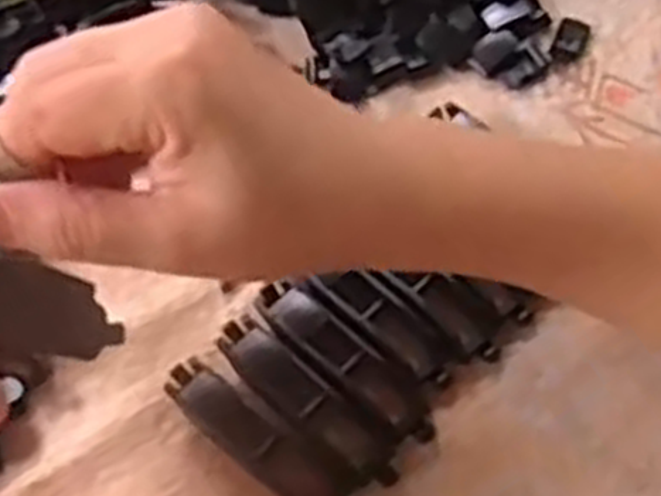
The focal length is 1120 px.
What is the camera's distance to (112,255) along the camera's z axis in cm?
29.9

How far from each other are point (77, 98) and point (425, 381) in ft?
0.51

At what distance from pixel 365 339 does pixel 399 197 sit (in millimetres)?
87

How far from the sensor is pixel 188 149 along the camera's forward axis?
288 mm

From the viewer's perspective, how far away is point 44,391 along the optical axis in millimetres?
406

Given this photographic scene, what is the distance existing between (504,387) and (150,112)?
6.44 inches

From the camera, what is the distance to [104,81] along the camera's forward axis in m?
0.29

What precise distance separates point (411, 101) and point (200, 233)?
0.16 metres

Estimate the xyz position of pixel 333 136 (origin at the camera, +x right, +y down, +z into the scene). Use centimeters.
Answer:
(0.2, -3.0, 30.5)

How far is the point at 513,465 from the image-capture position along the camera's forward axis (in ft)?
1.22

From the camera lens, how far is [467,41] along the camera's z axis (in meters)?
0.44

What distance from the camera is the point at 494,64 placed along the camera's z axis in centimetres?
43.5

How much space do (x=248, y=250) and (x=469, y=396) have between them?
12.2cm

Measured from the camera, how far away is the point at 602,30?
0.44 meters

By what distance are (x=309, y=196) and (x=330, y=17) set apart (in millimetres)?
172

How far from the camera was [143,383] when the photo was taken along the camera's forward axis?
401mm

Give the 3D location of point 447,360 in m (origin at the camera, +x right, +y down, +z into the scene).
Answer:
(0.041, 0.039, 0.386)

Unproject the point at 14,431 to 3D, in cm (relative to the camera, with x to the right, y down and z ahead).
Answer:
(-10.5, 6.2, 40.2)
